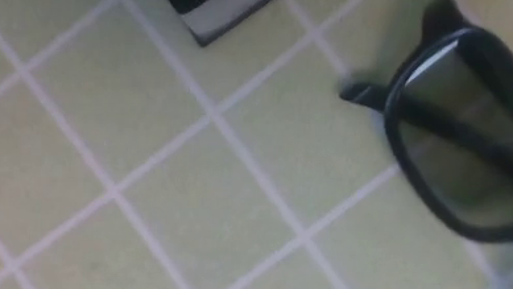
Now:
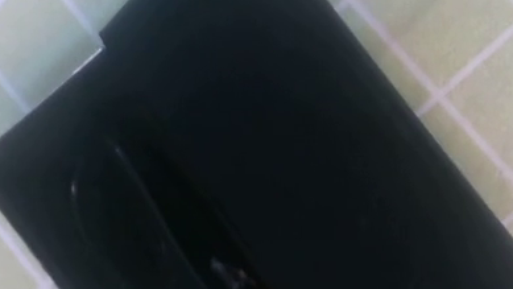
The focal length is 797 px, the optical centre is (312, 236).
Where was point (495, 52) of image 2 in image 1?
out of view
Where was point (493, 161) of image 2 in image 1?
out of view
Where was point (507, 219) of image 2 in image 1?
out of view
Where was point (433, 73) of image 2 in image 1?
out of view
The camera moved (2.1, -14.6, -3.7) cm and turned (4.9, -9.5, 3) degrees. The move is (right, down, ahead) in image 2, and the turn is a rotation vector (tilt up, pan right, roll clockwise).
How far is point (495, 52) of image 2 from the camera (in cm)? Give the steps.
Match in image 1: out of view, so can't triangulate
Depth by eye ~ 29.3 cm
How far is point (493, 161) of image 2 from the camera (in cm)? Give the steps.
Match in image 1: out of view, so can't triangulate
Depth by eye ~ 29.0 cm
